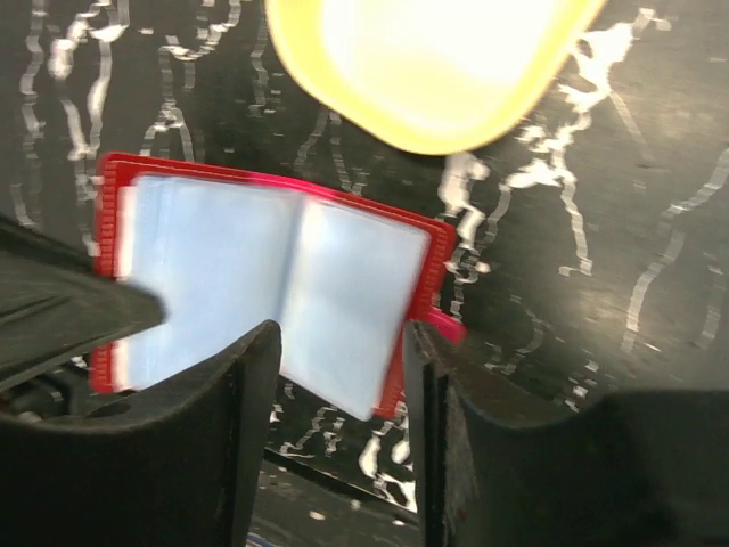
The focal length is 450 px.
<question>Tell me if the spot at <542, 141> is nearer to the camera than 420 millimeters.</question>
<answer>yes</answer>
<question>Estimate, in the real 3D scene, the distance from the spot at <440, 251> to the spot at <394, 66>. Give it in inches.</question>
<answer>3</answer>
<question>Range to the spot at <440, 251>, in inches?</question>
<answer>8</answer>
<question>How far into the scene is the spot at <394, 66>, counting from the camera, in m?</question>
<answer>0.19</answer>
